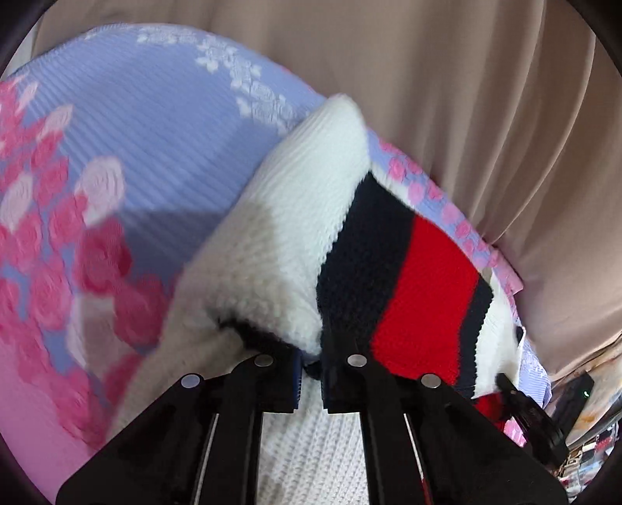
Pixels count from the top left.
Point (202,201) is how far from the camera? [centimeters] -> It's about 11.5 cm away.
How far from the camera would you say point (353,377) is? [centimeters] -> About 7.4 cm.
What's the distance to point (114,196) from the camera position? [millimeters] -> Roughly 90 mm from the viewpoint.
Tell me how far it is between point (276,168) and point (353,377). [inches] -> About 4.6 in.
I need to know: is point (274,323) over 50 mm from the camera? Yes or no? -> Yes.
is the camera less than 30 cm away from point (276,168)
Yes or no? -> Yes.
